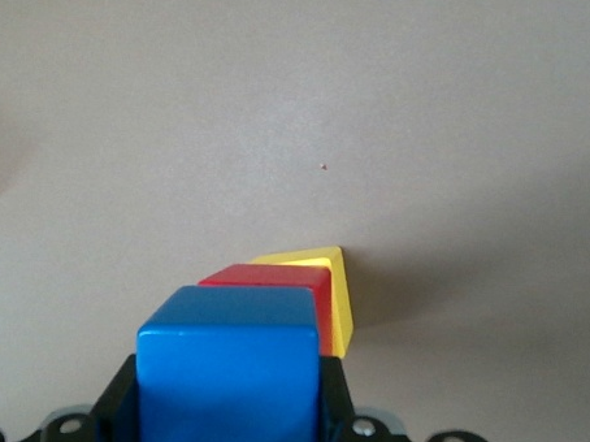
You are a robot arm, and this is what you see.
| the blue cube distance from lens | 13.7 cm |
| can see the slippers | false |
